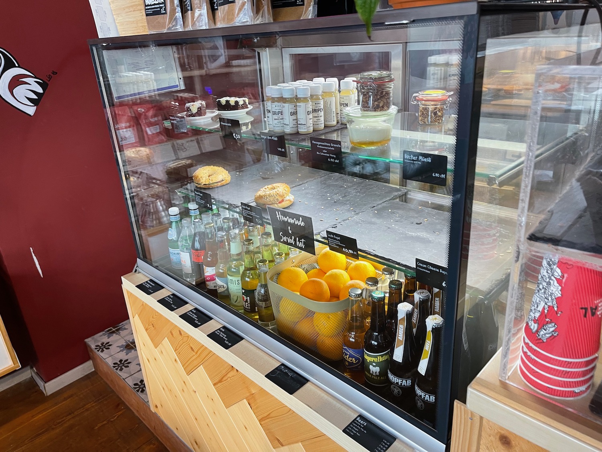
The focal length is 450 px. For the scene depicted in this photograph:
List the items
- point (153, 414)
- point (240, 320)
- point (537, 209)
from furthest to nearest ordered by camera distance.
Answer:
point (153, 414) > point (240, 320) > point (537, 209)

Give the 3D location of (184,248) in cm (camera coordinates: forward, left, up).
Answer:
(171, 44, -8)

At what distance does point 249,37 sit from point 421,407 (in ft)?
3.24

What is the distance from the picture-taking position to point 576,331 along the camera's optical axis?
63 cm

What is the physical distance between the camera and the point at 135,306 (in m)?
1.86

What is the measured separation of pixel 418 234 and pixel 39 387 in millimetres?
2501

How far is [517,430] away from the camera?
2.25 ft

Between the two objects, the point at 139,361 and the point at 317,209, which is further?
the point at 139,361

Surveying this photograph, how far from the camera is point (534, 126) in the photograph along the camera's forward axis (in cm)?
62

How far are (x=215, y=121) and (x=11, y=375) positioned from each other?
6.87 ft

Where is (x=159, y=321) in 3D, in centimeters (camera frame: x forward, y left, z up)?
(172, 54, -37)

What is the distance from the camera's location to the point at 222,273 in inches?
62.0

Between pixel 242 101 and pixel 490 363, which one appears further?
pixel 242 101

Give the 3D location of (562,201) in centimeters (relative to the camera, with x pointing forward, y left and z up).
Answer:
(64, -37, 3)

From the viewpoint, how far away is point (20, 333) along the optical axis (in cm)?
255

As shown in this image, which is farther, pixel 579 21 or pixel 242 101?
pixel 242 101

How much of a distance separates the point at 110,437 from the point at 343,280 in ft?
5.65

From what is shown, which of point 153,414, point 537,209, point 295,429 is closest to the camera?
point 537,209

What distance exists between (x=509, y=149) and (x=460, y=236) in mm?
196

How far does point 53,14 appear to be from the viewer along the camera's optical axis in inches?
86.6

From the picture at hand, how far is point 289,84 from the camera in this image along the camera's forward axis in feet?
4.45

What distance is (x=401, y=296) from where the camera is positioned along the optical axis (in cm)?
116

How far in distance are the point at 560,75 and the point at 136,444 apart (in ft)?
7.68
